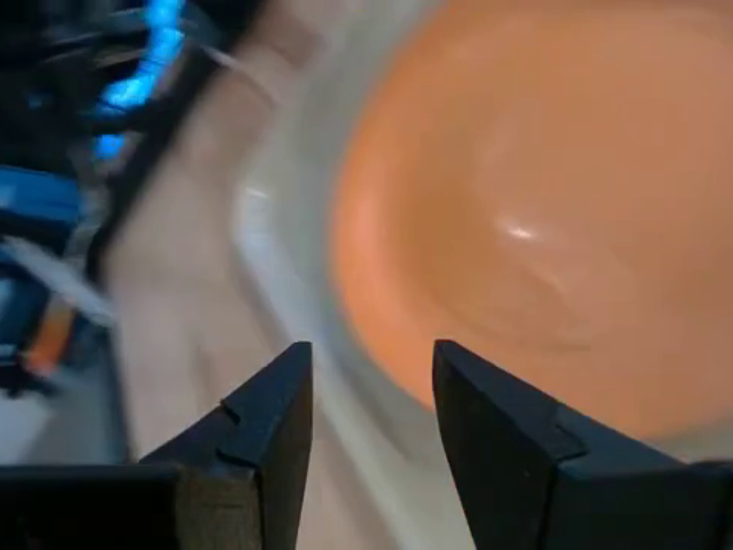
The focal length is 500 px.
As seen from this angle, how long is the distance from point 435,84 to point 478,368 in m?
0.242

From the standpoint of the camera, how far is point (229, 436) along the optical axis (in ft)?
0.205

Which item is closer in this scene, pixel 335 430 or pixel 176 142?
pixel 335 430

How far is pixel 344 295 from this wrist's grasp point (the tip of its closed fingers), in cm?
16.8

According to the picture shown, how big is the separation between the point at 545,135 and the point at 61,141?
0.277 metres

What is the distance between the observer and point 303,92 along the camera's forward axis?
388mm

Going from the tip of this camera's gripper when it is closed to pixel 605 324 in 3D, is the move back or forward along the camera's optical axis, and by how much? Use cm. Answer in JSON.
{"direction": "forward", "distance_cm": 10.2}

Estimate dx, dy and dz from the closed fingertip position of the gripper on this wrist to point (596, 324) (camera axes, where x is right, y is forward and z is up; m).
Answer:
(0.093, 0.104, -0.002)

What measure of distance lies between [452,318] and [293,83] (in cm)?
28.3

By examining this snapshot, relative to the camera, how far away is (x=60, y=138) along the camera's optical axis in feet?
0.938

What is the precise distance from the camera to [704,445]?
184 mm

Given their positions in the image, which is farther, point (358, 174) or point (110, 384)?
point (110, 384)

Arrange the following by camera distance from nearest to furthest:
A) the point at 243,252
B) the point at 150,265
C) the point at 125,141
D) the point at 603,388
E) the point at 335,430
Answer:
the point at 603,388
the point at 335,430
the point at 243,252
the point at 150,265
the point at 125,141

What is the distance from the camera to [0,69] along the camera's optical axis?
0.264m

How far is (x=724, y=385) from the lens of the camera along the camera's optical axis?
0.182m

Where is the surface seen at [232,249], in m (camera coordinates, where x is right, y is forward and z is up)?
(-0.116, 0.421, 0.022)

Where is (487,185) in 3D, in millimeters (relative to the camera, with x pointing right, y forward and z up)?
(63, 267, 47)

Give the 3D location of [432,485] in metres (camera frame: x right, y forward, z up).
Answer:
(0.032, 0.244, -0.103)

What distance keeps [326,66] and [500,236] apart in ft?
0.707

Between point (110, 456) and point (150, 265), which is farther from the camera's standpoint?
point (150, 265)

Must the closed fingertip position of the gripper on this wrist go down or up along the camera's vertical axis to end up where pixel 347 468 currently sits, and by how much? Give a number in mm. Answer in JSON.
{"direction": "down", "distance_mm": 90}

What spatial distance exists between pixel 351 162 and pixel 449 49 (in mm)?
85

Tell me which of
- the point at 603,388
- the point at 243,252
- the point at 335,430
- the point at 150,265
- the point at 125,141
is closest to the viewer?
the point at 603,388

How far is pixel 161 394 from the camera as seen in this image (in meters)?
0.433

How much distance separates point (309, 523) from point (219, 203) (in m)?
0.294

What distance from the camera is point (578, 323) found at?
0.218m

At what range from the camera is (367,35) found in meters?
0.376
